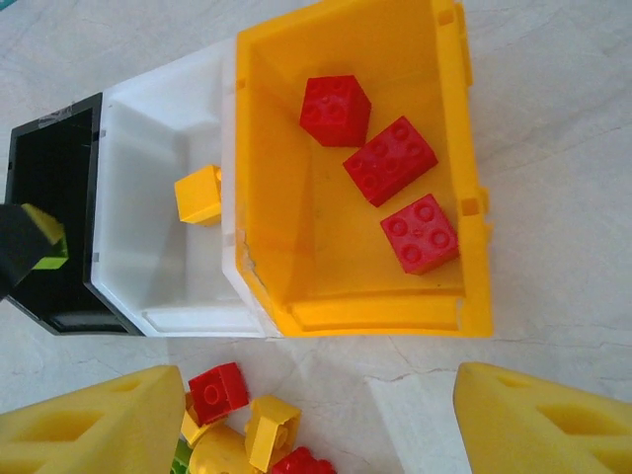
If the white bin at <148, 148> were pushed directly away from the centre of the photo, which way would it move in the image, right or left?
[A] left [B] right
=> A
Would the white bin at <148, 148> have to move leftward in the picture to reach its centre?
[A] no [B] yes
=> A
